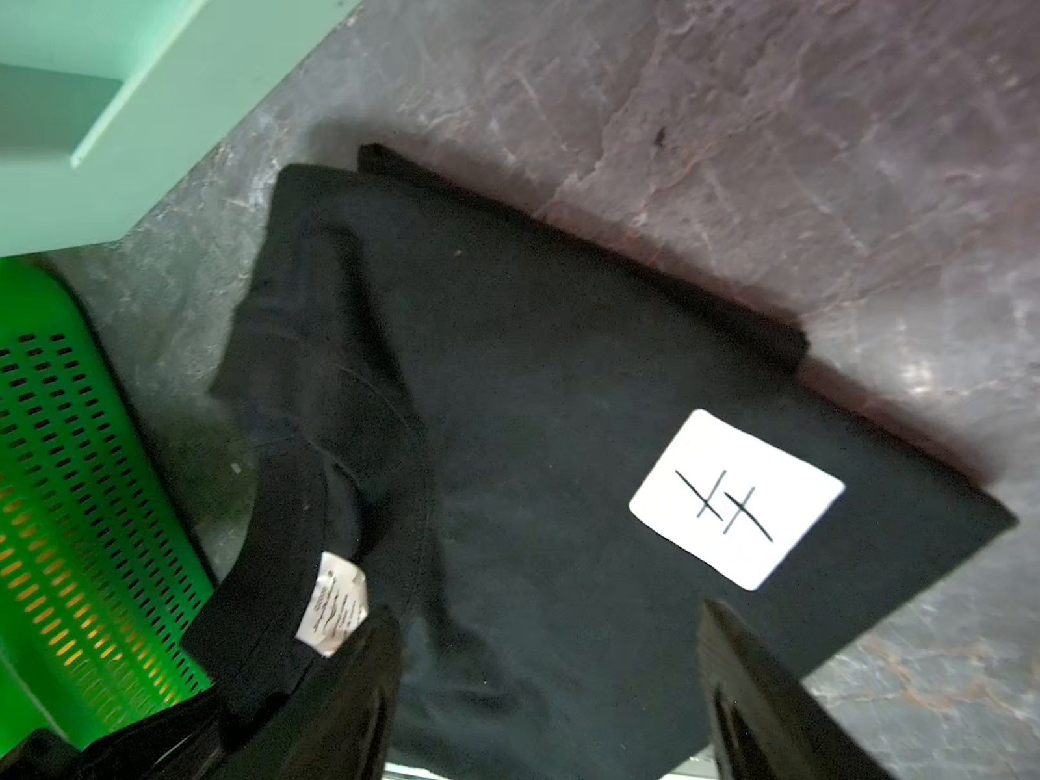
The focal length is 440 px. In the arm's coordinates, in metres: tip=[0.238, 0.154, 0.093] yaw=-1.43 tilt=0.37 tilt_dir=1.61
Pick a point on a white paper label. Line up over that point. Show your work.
White paper label: pixel (729, 496)
Where the gripper would land: (613, 462)
Gap right in the picture ≈ 0.038 m
Gap up in the picture ≈ -0.005 m
Picture right, in the arm's axes = (cos(yaw), sin(yaw)) = (cos(-1.43), sin(-1.43)) = (0.140, -0.990)
Picture up, in the arm's axes = (-sin(yaw), cos(yaw)) = (0.990, 0.140)
Move = gap right × picture right + gap up × picture up = 0.038 × (0.140, -0.990) + (-0.005) × (0.990, 0.140) = (0.000, -0.038) m
Target = tip + move = (0.238, 0.154) + (0.000, -0.038) = (0.238, 0.116) m
Distance to move = √(0.000² + (-0.038)²) = 0.038 m
Already lined up (within 0.02 m)? 0.038 ≥ 0.02, so no
